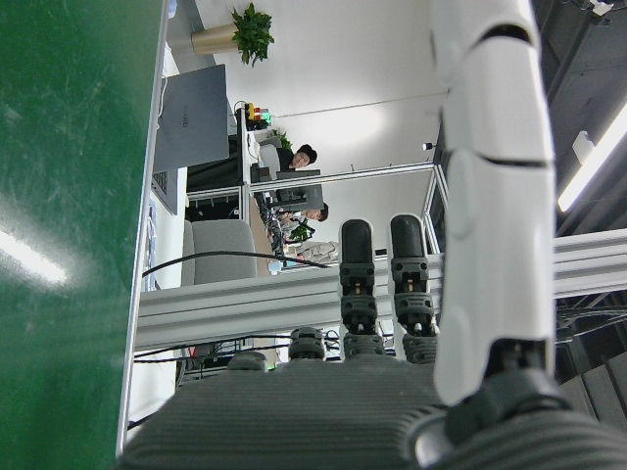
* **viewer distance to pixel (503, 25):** 8.7 cm
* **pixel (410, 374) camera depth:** 10.4 cm
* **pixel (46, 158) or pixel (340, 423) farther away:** pixel (46, 158)
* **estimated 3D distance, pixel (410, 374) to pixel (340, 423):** 2.5 cm
